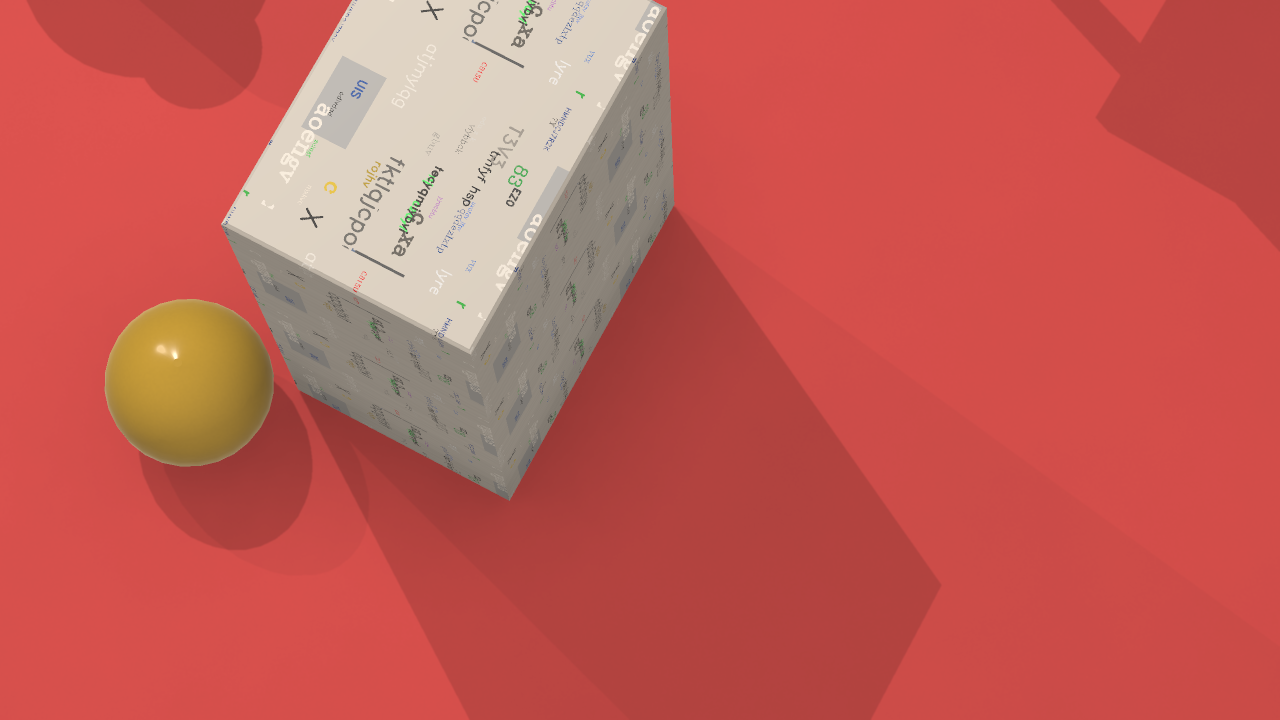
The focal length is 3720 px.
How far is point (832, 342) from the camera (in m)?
0.969
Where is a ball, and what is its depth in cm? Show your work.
Position in the image: (189, 382)
Endpoints: (105, 382), (273, 382)
Size in pixels = 273 − 105 = 168 px
Physical size ≈ 4.2 cm
Depth = focal length × physical size ÷ size in pixels = 3720 × 4.2 ÷ 168 = 93.0 cm
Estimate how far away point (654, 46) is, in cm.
83.5
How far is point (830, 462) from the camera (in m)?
0.961
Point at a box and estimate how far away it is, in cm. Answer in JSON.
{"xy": [460, 215], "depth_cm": 81.5}
